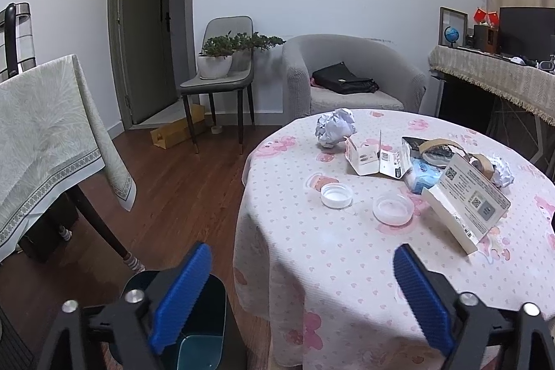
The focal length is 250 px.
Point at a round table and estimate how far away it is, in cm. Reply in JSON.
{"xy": [343, 266], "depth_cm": 18.0}
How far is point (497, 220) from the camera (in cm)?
17.2
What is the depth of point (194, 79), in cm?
140.4
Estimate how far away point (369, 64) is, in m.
1.389
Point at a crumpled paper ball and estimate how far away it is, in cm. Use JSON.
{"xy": [335, 128], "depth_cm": 31.9}
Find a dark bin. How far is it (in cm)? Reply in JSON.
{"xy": [201, 340], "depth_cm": 54.9}
